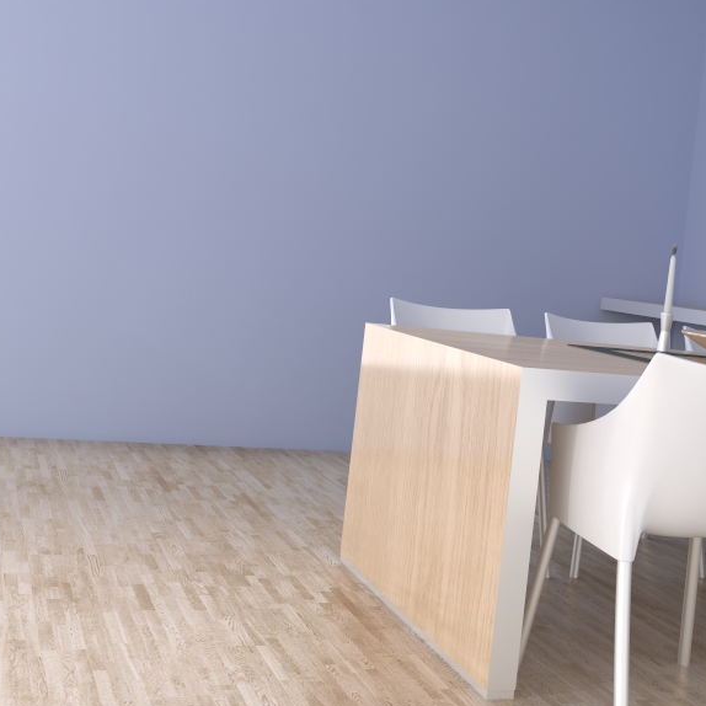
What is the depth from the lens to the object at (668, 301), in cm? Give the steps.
Opposite edges: (674, 246), (663, 351)
Real size across the view ≈ 34.1 cm
Size in pixels = √((674 - 663)² + (351 - 246)²) = 106 px
Focal length ≈ 1090 px
Depth = focal length · real size / size in pixels = 1090 · 34.1 / 106 = 350.7 cm
